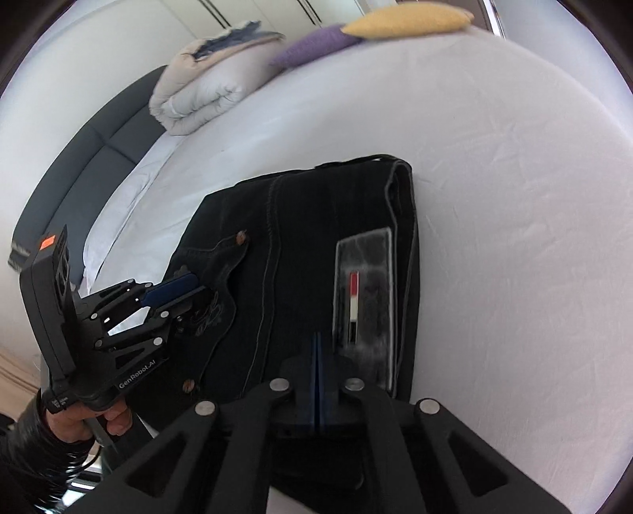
Q1. How far is the point at column 517, row 258 from me, looking through this camera in millimetres?
A1. About 109mm from the camera.

Q2. Camera-to-point at column 366, row 75 range in millimetres?
A2. Looks like 374mm.

Q3. Distance from camera: which is greater, the point at column 246, row 167 or the point at column 204, row 147?
A3. The point at column 204, row 147 sits farther back.

Q4. Distance of the point at column 402, row 129 relative to the point at column 128, row 276 in millimetres?
A4. Around 614mm.

Q5. Measure how far the point at column 300, row 276 and the point at column 246, row 167 are from each other. [millimetres]
A5. Roughly 295mm in a straight line.

